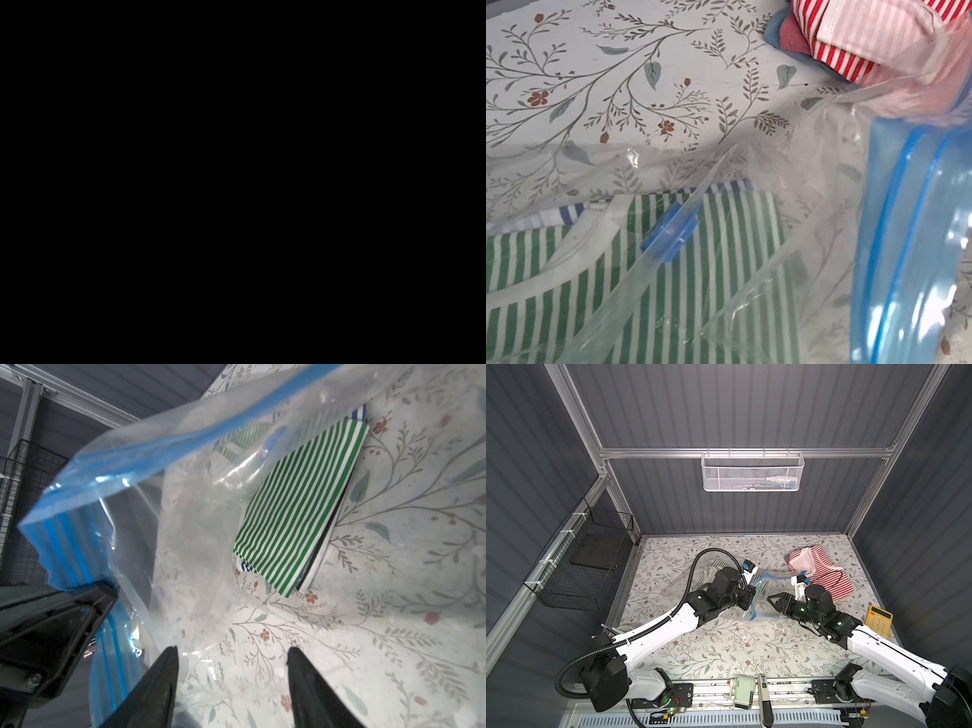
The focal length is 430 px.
Distance of point x=610, y=72 relative to the blue valve seen at x=667, y=234 (centimetres)? No need to be exact.
Answer: approx. 18 cm
Please tell me the depth of point x=745, y=210 as seen from the camera. In centimetres, please. No need to be exact.
Answer: approx. 33 cm
i need the depth for the blue valve seen at x=667, y=234
In centimetres, please. No need to be exact.
Answer: approx. 33 cm
Find the distance between point x=887, y=361 and the camera. In centimetres, please. No need to be exact.
Answer: approx. 9 cm
Is point x=501, y=46 less than 20 cm from the camera? True or false?
Answer: false
At what distance from the camera does point x=610, y=72 appear (centimetres)? No need to be exact.
Answer: approx. 44 cm
